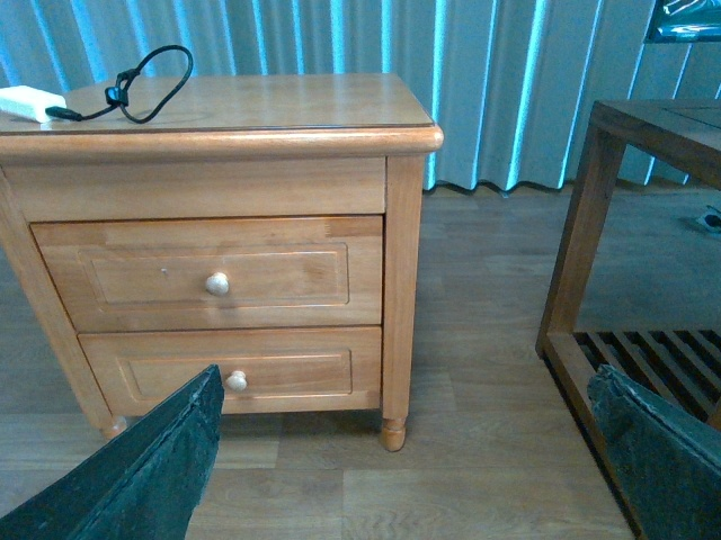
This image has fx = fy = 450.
Query: How far sideways must you move the gripper to be aligned with the round wooden knob at pixel 216,284?
Result: The lateral move that lines the hand up with the round wooden knob at pixel 216,284 is 16.7cm to the left.
Query: How far forward is the round wooden knob at pixel 216,284, measured from the fingertips along where the gripper points?
Result: Counting only the direction the gripper points, the round wooden knob at pixel 216,284 is ahead of the jaw tips by 34.3cm.
